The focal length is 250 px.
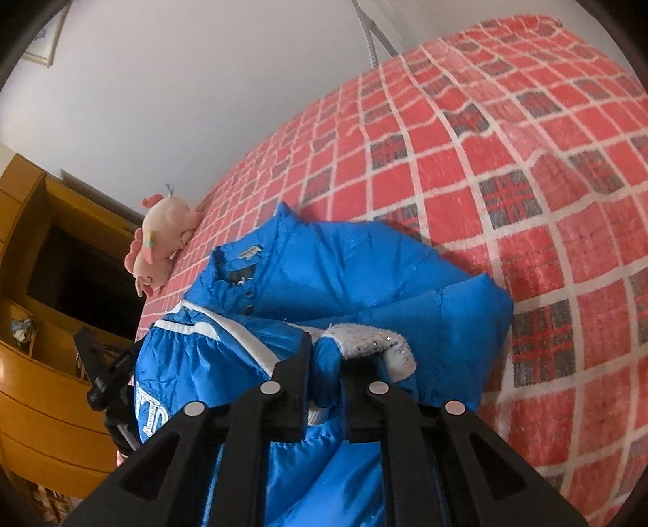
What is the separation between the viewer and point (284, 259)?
242 millimetres

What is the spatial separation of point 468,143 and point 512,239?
0.331ft

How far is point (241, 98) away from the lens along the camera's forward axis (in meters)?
0.743

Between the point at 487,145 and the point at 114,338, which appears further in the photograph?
the point at 114,338

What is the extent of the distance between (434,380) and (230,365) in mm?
113

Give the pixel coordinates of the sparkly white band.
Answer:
(373, 345)

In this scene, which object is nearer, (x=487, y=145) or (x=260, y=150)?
(x=487, y=145)

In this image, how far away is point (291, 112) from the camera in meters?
0.800

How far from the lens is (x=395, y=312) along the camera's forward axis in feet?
0.406

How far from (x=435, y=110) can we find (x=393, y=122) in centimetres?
5.4

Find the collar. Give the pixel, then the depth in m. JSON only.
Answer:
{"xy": [239, 264], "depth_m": 0.314}

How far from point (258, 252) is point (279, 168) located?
0.178 meters

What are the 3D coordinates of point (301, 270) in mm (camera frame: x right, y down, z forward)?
(-19, -6, 219)

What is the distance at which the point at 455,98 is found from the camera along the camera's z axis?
191 mm

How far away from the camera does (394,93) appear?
26.5cm

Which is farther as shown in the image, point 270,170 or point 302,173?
point 270,170

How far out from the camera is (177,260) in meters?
0.642

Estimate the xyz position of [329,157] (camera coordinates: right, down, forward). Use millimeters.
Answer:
(9, -154, 295)

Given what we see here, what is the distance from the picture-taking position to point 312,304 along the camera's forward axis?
0.198m
